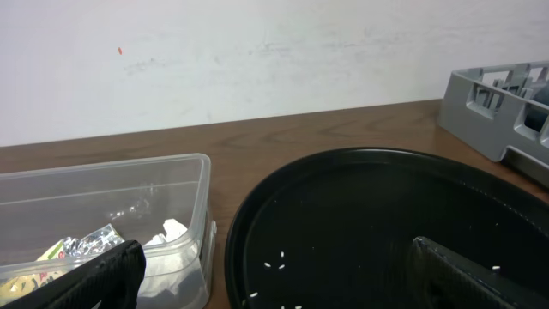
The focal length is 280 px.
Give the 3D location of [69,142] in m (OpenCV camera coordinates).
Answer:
(-0.436, -0.027, 0.579)

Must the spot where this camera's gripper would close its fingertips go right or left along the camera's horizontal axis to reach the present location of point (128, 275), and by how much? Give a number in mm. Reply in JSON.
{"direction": "left", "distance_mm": 45}

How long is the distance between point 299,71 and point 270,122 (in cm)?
12.2

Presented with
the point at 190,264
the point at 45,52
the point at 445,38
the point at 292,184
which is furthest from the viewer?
the point at 445,38

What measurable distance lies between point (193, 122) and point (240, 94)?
0.393 feet

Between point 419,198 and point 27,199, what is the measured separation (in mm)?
464

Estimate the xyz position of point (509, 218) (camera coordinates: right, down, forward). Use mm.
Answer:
(269, 73, 318)

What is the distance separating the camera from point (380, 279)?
0.866ft

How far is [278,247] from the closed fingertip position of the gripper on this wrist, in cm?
21.8

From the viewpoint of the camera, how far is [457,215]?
1.078 feet

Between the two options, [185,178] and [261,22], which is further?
[261,22]

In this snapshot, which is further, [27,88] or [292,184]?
[27,88]

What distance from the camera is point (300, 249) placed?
0.300 m

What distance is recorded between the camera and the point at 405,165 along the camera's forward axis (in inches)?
16.41

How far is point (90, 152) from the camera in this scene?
53.1 centimetres

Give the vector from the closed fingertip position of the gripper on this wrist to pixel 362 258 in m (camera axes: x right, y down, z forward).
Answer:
(0.089, 0.073, 0.190)

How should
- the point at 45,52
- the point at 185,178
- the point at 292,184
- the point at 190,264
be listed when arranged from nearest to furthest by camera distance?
the point at 190,264 → the point at 185,178 → the point at 292,184 → the point at 45,52

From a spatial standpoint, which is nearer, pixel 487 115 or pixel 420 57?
pixel 487 115

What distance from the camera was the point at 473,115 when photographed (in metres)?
0.454

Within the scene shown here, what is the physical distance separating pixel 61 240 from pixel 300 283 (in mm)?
253

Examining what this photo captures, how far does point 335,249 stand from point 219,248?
0.421ft

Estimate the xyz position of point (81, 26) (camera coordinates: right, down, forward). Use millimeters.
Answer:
(-346, -229, 490)

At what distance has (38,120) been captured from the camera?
0.560 meters

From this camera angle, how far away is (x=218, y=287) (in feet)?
0.886

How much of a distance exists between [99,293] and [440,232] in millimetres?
332

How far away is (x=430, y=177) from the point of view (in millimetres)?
393

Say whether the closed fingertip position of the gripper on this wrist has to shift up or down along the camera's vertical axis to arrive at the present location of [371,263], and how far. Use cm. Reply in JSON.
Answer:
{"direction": "down", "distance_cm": 7.5}
